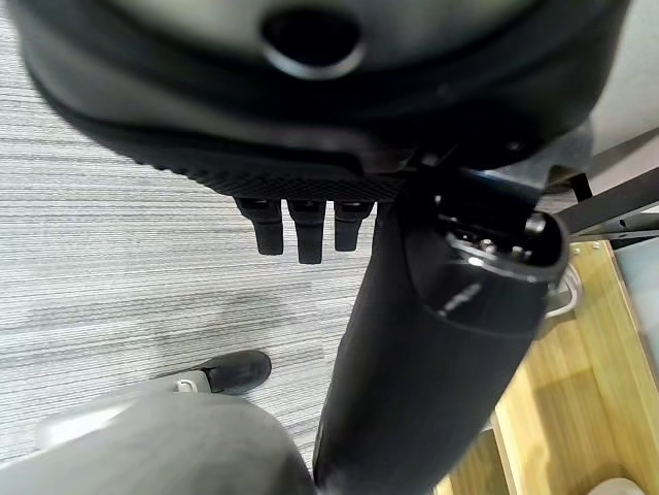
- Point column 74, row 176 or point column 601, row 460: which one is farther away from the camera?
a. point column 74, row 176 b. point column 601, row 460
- a.
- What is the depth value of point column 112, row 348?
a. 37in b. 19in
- b.
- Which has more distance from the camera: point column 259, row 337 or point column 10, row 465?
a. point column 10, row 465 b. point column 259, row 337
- b.
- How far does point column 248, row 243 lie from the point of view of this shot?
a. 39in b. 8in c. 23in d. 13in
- c.
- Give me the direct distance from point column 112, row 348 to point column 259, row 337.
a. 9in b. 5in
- a.
